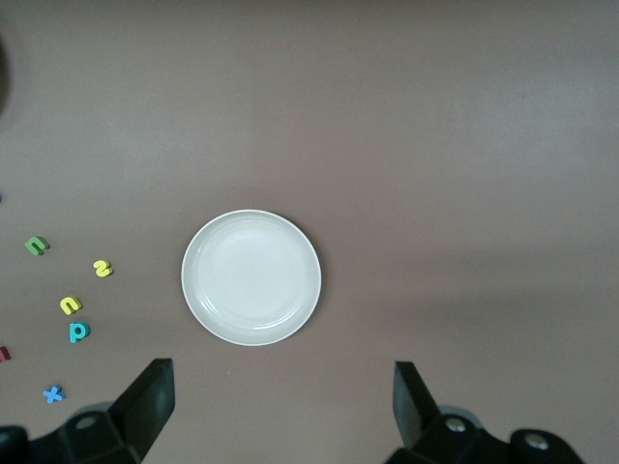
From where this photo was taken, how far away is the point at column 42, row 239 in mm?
About 553 mm.
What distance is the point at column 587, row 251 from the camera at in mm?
Somewhere near 537 mm.
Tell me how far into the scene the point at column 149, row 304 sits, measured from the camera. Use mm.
The depth is 565 mm.
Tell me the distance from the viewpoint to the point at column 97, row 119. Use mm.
Somewhere near 529 mm.
